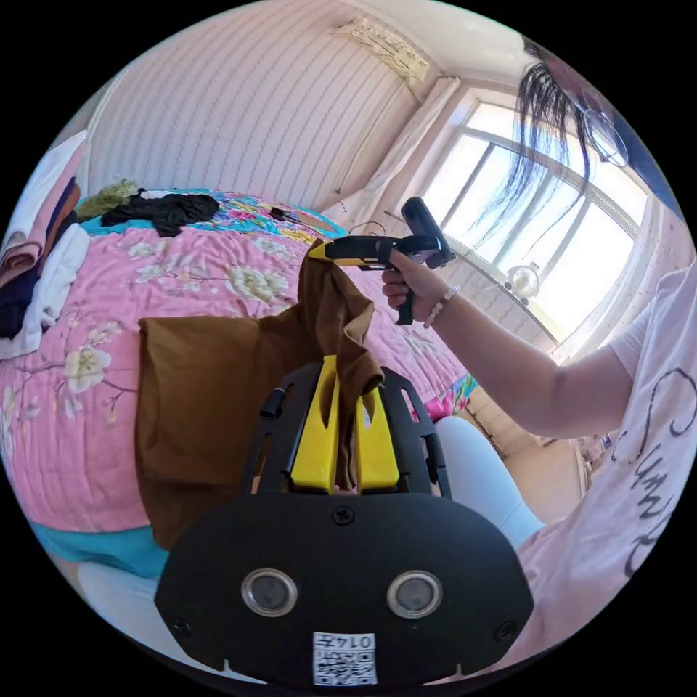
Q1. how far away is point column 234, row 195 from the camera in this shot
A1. 44.5 inches

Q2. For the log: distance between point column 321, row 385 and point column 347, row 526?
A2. 2.6 inches

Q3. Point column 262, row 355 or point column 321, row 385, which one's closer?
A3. point column 321, row 385

